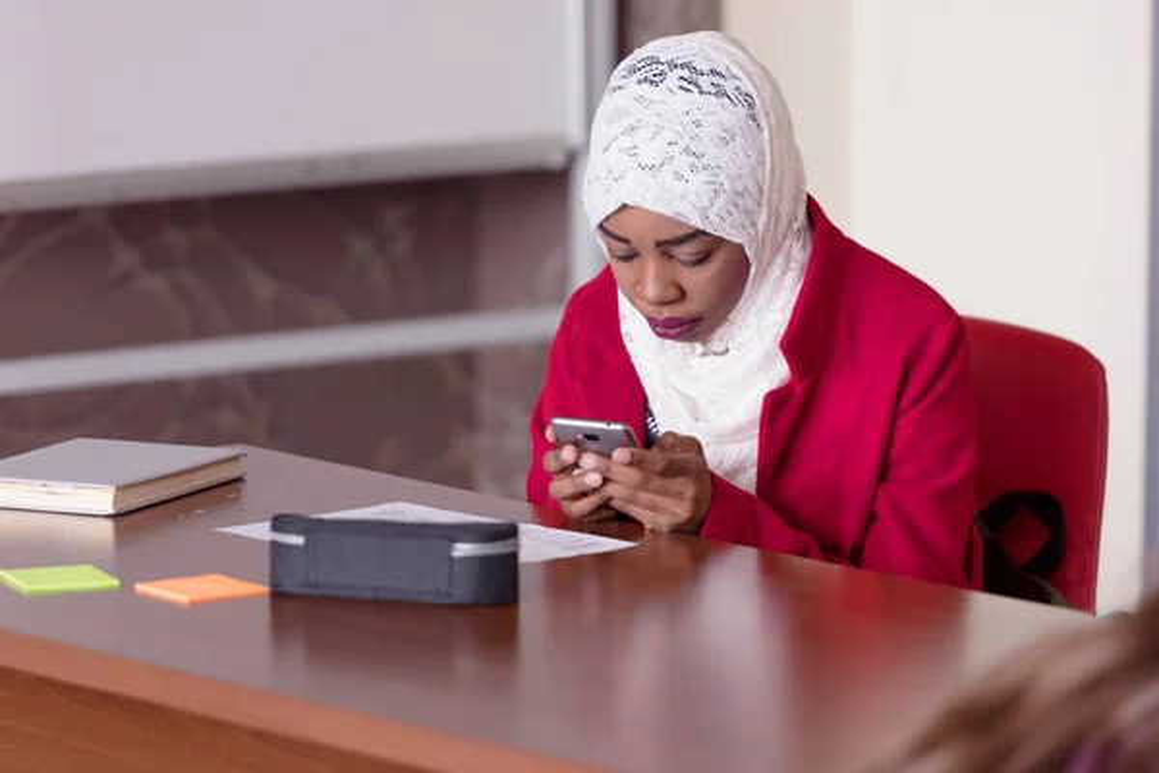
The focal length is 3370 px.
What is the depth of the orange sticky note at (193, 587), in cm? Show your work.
Edge pixels: (141, 595), (258, 583)
Real span ≈ 10.3 cm
Span in the image = sqrt((258 - 141)^2 + (595 - 583)^2) = 118 px
Depth = focal length * real span / span in the image = 3370 * 10.3 / 118 = 294.2 cm
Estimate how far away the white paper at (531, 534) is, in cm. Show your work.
Edge pixels: (260, 521), (619, 550)
Real span ≈ 33.9 cm
Span in the image = sqrt((619 - 260)^2 + (550 - 521)^2) = 360 px
Depth = focal length * real span / span in the image = 3370 * 33.9 / 360 = 317.3 cm
